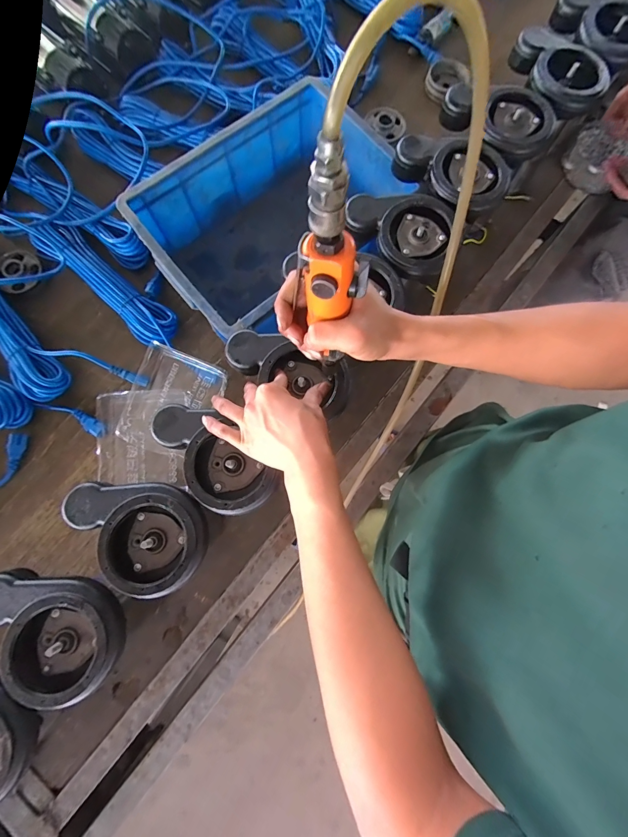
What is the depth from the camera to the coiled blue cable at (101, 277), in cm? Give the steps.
Opposite edges: (31, 225), (171, 345)
Real span parallel to the image plane: about 34.0 cm
Span in pixels = sqrt((171 - 31)^2 + (345 - 225)^2) = 184 px
Focal length: about 330 px
Distance = focal length * real span / span in pixels = 330 * 34.0 / 184 = 61.0 cm
